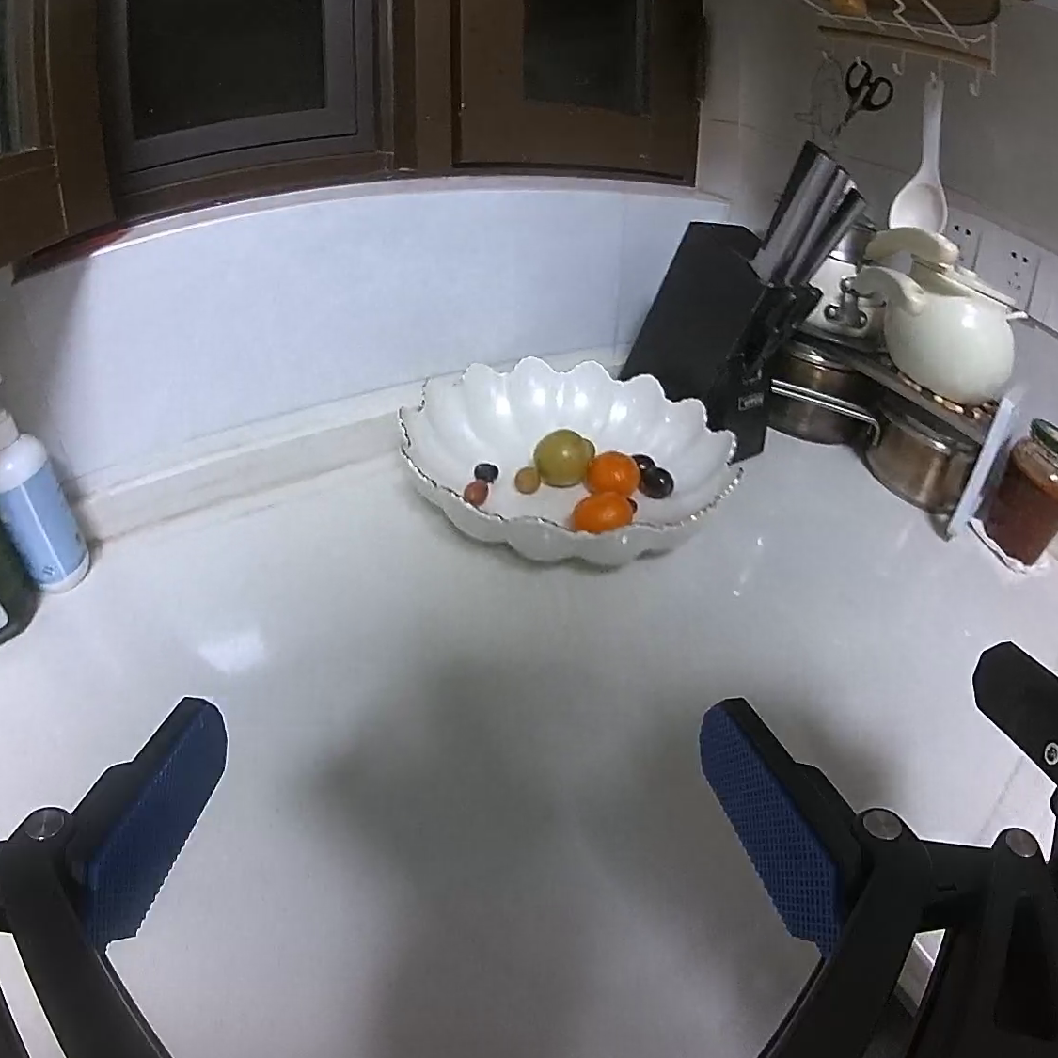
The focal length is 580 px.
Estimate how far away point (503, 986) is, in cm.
20.8
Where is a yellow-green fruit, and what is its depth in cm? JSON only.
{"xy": [560, 456], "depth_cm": 47.7}
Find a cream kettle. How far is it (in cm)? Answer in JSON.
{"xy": [937, 329], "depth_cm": 38.4}
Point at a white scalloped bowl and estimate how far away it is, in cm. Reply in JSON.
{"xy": [471, 418], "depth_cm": 54.4}
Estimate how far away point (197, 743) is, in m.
0.092
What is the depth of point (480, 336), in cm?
55.7
